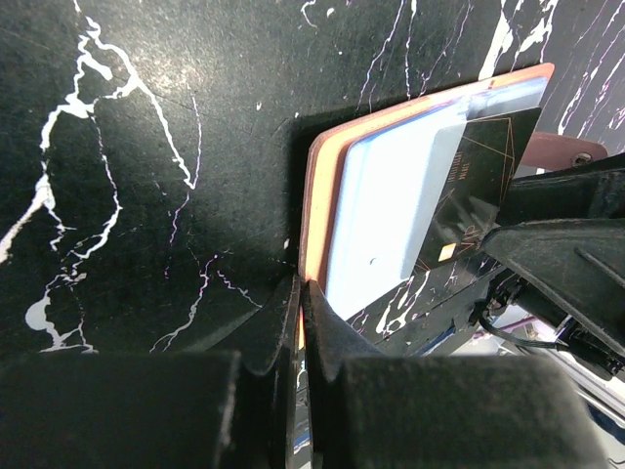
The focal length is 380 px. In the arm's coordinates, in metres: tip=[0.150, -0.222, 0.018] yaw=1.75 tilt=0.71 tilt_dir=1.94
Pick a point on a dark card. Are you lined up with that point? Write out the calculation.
Dark card: at (493, 142)
Spot straight below the gripper: (294, 279)
Error right in the image ≈ 0.099 m
Error up in the image ≈ 0.033 m
Image right, in the arm's axes = (cos(yaw), sin(yaw)) = (cos(1.75), sin(1.75)) = (-0.178, 0.984)
Image up, in the arm's axes = (-sin(yaw), cos(yaw)) = (-0.984, -0.178)
Move = error right · image right + error up · image up = 0.099 · (-0.178, 0.984) + 0.033 · (-0.984, -0.178) = (-0.050, 0.092) m
Goal = tip + move = (0.150, -0.222) + (-0.050, 0.092) = (0.100, -0.130) m
Length of the move = √((-0.050)² + 0.092²) = 0.105 m
Lined up (within 0.02 m)? 0.105 ≥ 0.02, so no
